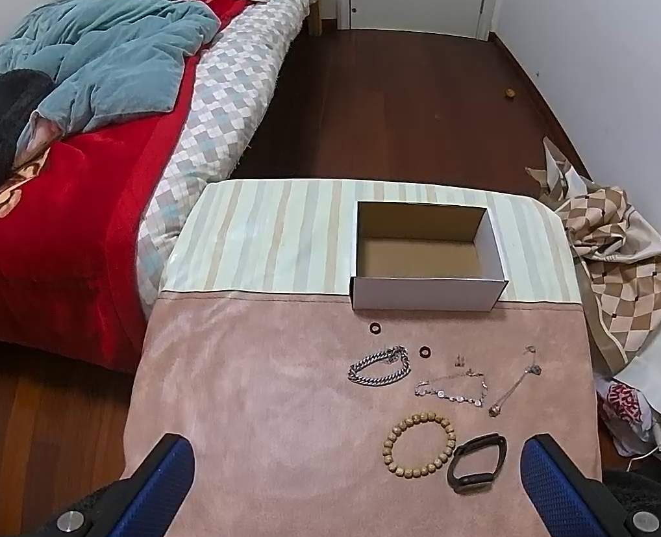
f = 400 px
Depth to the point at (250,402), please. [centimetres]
Approximately 42.4 cm

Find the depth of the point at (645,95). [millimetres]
Approximately 821 mm

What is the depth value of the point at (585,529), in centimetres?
Approximately 6.0 cm

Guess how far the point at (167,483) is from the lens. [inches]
Approximately 3.4 in

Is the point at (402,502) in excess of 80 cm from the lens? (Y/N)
N

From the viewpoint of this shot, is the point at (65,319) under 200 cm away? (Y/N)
Y

